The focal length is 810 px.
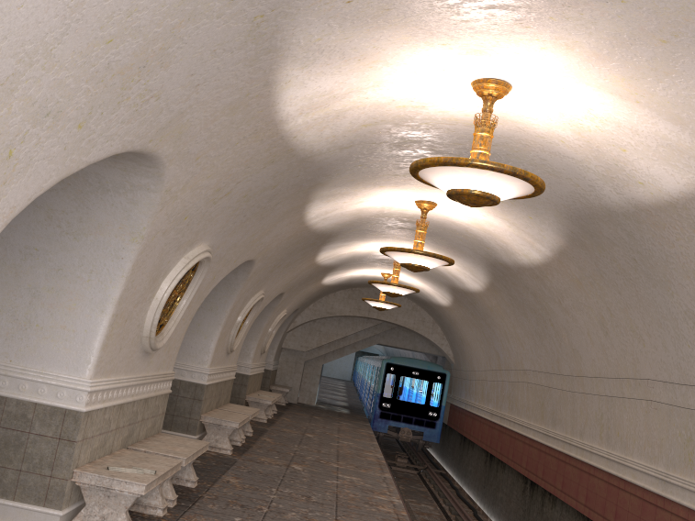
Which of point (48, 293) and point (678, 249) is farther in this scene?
point (678, 249)

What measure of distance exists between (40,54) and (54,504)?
429cm

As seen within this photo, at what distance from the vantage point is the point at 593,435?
11.4 meters

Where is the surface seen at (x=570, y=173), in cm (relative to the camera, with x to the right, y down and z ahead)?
(208, -81, 764)

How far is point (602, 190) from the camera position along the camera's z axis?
24.7ft

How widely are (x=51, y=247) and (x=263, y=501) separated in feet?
14.3

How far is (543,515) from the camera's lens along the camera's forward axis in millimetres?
13586

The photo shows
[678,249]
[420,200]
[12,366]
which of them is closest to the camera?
[12,366]

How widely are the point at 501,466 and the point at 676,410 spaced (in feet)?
30.0

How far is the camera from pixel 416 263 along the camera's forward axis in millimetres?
10681

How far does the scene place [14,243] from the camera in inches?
256

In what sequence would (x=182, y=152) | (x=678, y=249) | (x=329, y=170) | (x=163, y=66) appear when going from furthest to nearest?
(x=329, y=170), (x=678, y=249), (x=182, y=152), (x=163, y=66)

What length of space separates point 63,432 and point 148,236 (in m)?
1.72

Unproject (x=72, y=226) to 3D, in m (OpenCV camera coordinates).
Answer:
(-2.17, -0.27, 6.35)

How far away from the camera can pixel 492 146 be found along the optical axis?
7.77m

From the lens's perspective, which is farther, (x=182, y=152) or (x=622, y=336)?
(x=622, y=336)

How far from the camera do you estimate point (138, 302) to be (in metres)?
7.22

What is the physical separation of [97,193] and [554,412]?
9620 mm

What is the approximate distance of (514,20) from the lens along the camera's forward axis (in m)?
5.01

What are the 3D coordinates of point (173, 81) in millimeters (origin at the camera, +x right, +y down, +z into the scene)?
(-977, -1011, 4525)

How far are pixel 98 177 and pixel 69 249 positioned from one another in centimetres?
85

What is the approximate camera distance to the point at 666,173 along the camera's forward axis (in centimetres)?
639

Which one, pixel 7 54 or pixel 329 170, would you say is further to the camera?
pixel 329 170
